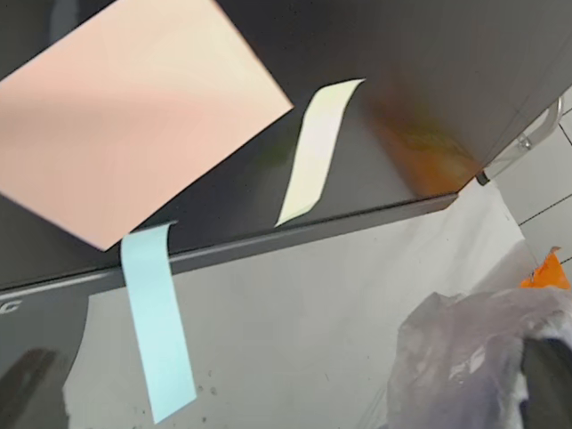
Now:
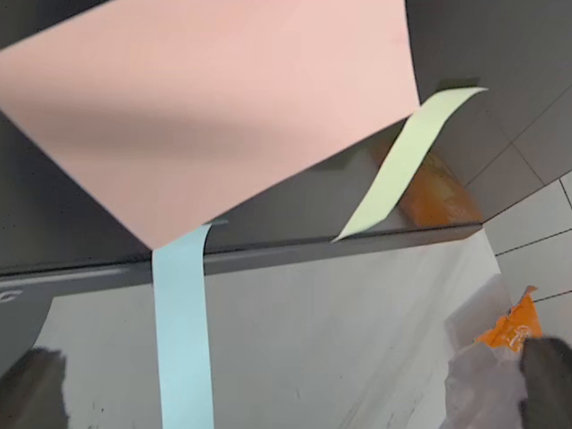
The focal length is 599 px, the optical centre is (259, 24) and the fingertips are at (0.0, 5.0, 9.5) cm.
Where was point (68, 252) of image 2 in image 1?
[55, 265]
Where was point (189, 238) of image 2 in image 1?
[141, 242]
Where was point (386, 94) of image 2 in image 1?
[251, 105]
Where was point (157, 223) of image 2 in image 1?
[95, 226]
